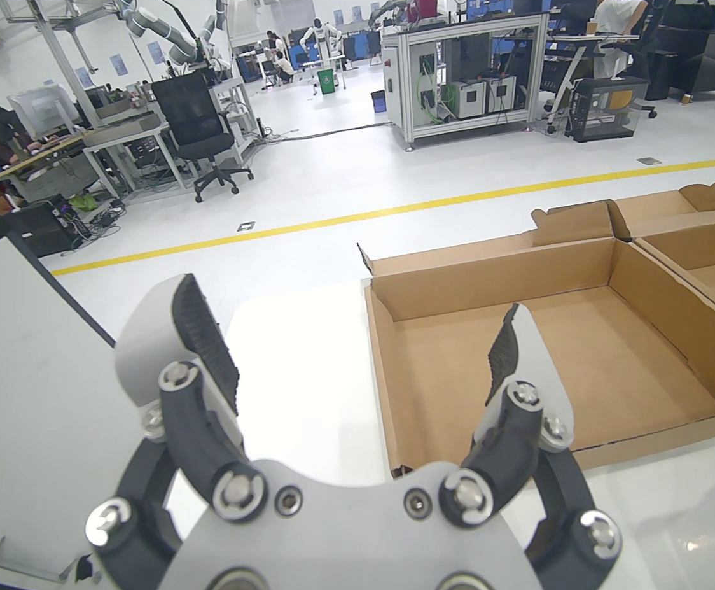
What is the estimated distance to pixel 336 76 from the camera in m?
5.50

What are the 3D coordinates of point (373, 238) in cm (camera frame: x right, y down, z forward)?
(10.2, -35.3, 189.8)

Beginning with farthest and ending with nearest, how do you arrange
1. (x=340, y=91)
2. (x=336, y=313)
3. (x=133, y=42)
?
(x=340, y=91)
(x=133, y=42)
(x=336, y=313)

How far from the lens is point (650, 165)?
207.1 cm

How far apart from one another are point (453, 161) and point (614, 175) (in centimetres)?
113.4

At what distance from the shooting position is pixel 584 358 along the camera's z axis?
1.055ft

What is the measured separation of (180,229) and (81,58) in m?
2.84

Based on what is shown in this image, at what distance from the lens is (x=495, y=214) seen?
74.40 inches

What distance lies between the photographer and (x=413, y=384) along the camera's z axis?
0.33m

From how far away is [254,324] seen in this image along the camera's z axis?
0.45 meters

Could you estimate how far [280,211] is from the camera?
2374mm

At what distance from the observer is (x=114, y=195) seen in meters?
3.16

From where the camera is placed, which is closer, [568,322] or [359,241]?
[568,322]

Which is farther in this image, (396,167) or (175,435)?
(396,167)

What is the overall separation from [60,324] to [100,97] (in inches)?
176.71

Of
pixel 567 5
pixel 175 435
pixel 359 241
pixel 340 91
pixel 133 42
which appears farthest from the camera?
pixel 340 91

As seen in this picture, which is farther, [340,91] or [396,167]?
[340,91]

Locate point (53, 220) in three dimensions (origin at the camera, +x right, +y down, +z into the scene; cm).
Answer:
(-265.2, -64.7, 244.3)

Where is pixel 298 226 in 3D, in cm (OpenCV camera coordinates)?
(-42.3, -48.9, 214.9)

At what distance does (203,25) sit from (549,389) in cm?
500.2

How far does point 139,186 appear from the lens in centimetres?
349.7

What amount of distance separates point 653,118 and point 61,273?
17.828 ft

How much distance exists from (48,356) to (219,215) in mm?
2341
